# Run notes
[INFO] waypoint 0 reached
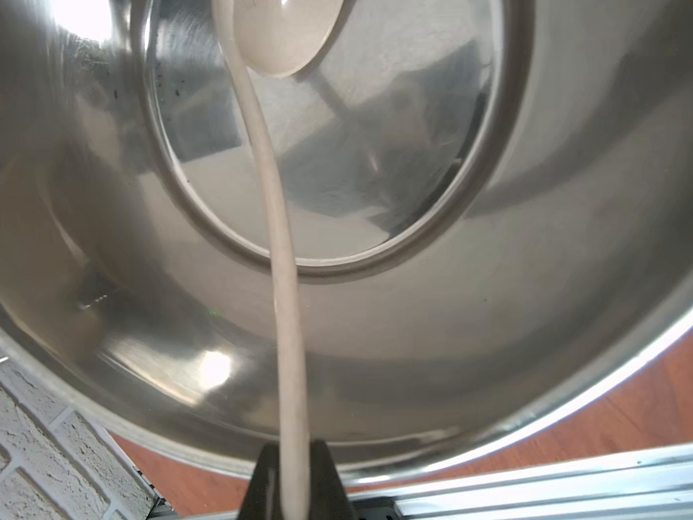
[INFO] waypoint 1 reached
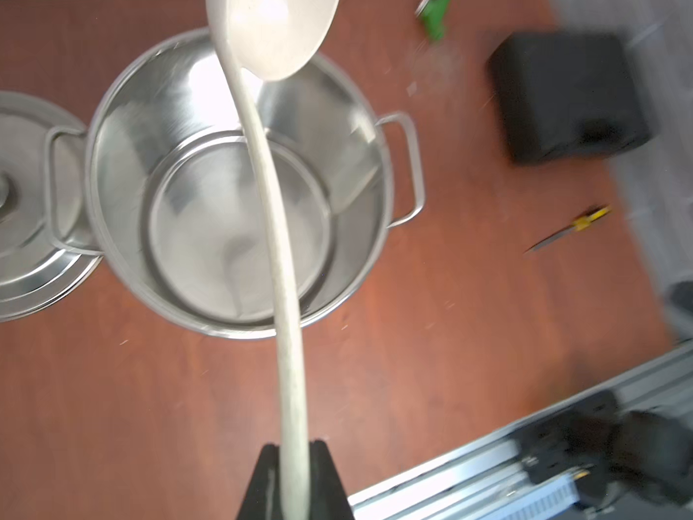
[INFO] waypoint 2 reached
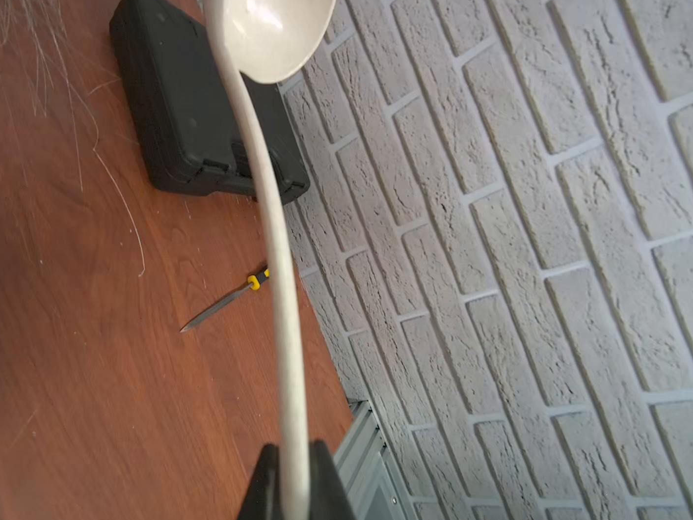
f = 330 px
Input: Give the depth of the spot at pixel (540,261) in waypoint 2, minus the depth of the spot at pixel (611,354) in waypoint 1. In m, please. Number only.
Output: -0.169
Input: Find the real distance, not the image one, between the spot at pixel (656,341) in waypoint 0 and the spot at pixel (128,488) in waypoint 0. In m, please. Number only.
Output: 0.647
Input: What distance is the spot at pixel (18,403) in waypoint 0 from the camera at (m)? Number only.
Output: 0.379
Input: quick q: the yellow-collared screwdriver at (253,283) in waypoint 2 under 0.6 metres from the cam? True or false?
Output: true
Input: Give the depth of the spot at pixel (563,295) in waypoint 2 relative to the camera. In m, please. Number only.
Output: 0.436
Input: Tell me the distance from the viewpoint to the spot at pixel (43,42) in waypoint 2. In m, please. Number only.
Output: 0.243
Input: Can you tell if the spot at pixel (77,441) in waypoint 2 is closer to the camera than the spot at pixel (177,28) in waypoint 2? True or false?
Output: true
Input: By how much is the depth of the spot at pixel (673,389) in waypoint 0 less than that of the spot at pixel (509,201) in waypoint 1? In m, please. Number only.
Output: 0.297
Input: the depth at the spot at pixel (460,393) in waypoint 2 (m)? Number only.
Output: 0.500
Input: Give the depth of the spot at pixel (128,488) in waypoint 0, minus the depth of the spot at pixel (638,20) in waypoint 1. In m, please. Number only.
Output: -0.175
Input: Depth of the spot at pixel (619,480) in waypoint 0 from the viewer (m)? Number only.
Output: 0.321
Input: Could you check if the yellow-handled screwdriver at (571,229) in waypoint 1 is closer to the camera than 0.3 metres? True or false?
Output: false
